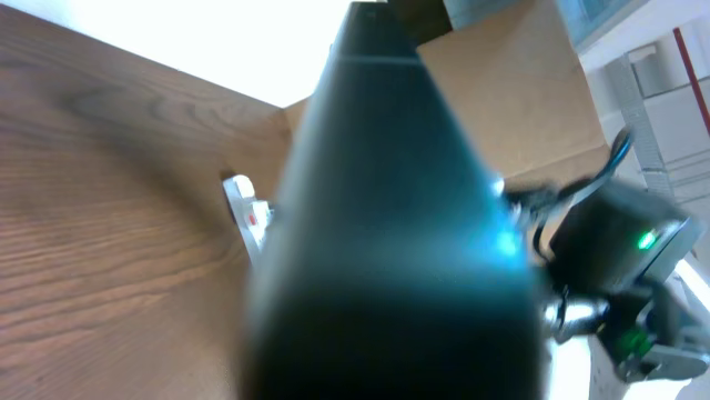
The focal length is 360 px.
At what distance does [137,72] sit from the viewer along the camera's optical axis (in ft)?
1.729

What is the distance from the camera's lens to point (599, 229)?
0.239m

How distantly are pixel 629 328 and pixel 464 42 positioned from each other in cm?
83.0

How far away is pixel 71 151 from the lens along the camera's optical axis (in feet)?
1.282

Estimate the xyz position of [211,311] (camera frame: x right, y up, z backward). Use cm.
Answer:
(-20.9, -15.9, -51.2)

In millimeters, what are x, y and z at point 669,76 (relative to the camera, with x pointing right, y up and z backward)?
(2239, 890, -2563)

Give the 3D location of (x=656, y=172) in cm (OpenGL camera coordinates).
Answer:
(230.4, 21.1, -275.3)

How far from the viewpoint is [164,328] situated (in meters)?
0.428

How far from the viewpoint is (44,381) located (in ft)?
0.967

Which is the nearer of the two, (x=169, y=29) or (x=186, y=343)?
(x=186, y=343)

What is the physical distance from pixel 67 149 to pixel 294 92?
0.654 meters

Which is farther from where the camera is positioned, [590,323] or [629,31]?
[629,31]

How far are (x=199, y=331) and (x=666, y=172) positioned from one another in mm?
3341

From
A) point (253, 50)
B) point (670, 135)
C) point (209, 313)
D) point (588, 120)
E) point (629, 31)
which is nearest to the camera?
point (209, 313)

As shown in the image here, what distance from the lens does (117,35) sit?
19.03 inches

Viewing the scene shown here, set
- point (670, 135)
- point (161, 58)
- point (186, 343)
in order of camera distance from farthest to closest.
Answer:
point (670, 135) > point (161, 58) > point (186, 343)

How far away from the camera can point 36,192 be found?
0.343 meters

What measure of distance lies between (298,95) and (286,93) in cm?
5.7

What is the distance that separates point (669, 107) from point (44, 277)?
3484mm

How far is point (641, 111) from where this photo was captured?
268.9cm

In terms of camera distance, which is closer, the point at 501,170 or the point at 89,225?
the point at 89,225

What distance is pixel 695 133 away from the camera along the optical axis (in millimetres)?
2559

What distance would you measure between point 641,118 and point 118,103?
11.065 ft
